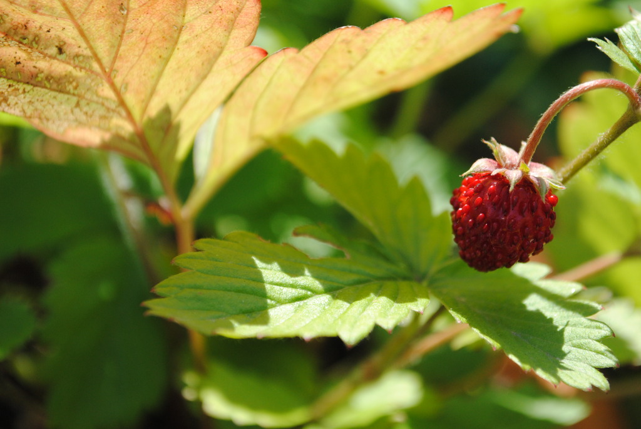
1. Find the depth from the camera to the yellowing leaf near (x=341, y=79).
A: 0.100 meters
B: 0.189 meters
A
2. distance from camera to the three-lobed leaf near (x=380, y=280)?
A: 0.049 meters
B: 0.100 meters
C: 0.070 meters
B
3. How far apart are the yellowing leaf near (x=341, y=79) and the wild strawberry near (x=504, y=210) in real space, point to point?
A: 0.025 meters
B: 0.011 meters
A
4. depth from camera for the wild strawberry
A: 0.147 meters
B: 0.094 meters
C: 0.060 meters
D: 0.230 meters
B
